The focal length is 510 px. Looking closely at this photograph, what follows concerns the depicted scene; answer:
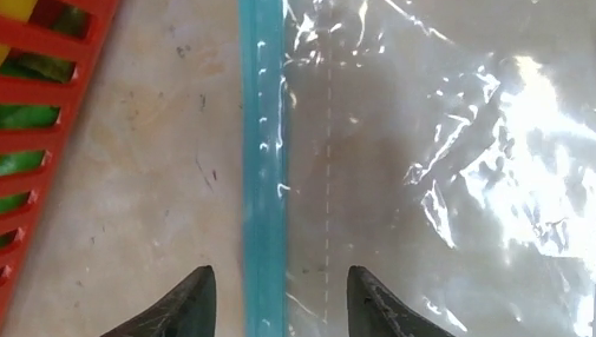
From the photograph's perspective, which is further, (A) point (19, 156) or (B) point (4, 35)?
(A) point (19, 156)

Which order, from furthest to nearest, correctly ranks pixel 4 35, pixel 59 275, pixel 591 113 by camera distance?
pixel 59 275, pixel 591 113, pixel 4 35

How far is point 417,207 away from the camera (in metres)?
0.16

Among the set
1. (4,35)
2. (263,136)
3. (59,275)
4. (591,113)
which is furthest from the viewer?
(59,275)

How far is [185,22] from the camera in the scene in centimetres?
16.7

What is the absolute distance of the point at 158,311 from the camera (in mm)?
105

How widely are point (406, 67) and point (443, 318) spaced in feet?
0.26

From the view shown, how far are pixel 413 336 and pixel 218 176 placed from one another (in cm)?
9.5

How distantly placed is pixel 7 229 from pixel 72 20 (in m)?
0.07

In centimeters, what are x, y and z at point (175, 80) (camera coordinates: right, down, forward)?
(-4.0, -2.9, 17.0)

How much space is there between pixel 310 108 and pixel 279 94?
0.036ft

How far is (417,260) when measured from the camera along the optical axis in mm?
157

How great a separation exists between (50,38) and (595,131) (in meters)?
0.15

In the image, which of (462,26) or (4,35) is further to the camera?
(462,26)

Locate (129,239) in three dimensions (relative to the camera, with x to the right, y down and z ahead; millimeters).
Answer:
(-60, 26, 180)

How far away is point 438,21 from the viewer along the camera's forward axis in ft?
0.49

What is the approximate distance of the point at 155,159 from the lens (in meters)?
0.17

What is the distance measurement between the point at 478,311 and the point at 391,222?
38mm

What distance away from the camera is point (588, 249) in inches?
5.73

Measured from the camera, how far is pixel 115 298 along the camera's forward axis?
0.18 metres

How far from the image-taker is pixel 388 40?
0.15 meters

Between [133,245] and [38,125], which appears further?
[133,245]

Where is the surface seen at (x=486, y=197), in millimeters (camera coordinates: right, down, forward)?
(56, 9, 151)
